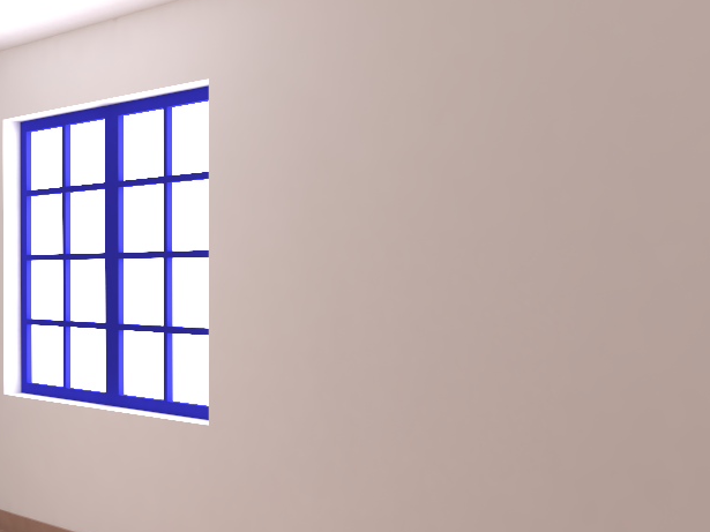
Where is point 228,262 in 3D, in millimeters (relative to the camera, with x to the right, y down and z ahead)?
(-512, -13, 4199)

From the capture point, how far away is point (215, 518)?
4.24 meters

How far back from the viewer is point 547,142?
312 centimetres

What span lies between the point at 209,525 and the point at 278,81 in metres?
1.84

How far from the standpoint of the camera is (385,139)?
3602 mm

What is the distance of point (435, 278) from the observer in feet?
11.3

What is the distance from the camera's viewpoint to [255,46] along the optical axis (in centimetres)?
409

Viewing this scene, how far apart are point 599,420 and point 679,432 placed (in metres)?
0.26

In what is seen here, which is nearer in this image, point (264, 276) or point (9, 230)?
point (264, 276)

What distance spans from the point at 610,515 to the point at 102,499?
2710 mm

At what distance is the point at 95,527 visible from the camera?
487cm

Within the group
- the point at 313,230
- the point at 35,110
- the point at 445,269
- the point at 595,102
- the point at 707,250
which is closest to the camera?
the point at 707,250

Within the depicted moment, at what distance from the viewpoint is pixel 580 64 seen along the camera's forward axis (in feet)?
10.0

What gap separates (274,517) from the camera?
3.99 metres

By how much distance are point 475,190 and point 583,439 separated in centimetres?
87

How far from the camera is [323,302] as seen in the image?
3.81 metres

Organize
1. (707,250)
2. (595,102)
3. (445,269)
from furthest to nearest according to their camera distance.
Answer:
(445,269), (595,102), (707,250)

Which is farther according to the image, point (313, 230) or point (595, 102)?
point (313, 230)

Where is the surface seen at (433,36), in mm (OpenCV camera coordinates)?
(265, -771, 3452)

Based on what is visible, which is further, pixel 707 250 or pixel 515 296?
pixel 515 296

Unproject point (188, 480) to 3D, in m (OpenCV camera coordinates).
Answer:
(-0.70, 0.91, 4.37)

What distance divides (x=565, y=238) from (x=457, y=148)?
519mm

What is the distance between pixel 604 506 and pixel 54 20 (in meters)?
3.36
